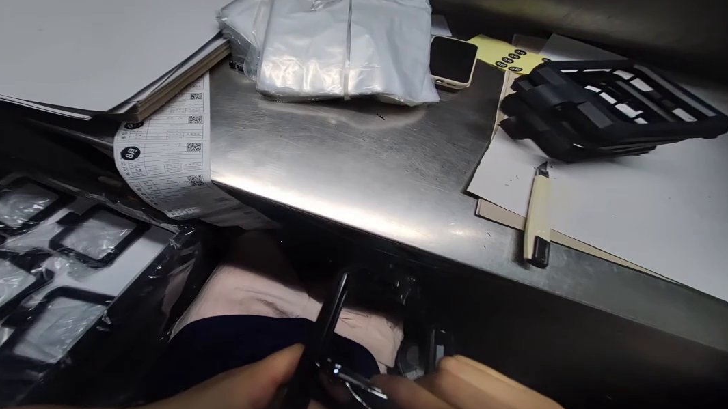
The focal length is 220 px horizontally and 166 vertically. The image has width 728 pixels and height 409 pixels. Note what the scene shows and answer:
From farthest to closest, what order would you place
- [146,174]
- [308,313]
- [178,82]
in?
[308,313]
[178,82]
[146,174]

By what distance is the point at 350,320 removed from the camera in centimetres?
41.0

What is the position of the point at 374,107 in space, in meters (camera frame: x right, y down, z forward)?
(0.013, -0.167, 0.290)

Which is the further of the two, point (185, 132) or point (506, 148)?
point (506, 148)

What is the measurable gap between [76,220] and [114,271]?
170mm

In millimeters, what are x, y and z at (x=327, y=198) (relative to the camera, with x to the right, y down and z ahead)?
(-35, -8, 209)

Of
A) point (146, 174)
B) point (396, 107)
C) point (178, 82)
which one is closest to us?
point (146, 174)

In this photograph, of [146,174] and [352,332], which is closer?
[146,174]

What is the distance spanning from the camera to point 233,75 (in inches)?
9.36

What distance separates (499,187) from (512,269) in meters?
0.106

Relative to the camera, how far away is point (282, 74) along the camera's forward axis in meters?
0.227

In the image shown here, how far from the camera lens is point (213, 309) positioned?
31.3 centimetres

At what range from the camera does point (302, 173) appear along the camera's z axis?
0.690 ft

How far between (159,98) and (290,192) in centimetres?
19.4

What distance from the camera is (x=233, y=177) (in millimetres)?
183

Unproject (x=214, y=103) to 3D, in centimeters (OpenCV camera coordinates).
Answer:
(-17.2, -16.2, 21.1)

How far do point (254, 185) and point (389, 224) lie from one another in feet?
0.448

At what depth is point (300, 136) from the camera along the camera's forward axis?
0.229 m

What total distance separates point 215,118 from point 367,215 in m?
0.219

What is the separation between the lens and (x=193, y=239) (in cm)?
26.6

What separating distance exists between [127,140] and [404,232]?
29.5cm

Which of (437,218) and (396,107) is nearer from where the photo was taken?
(437,218)

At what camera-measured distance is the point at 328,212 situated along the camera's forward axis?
20.3cm
